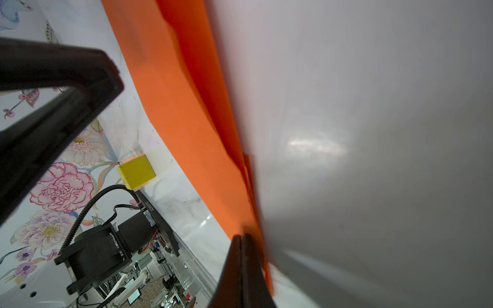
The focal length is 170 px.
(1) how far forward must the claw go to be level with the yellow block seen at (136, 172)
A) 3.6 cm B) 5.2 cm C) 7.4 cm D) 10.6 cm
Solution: D
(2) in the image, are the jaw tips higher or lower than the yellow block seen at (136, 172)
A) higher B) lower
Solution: B
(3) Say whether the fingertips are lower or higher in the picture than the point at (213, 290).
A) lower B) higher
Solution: B
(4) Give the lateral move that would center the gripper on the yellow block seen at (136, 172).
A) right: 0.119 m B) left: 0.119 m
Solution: B
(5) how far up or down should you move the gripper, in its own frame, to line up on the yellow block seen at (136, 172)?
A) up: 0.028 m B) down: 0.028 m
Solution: B
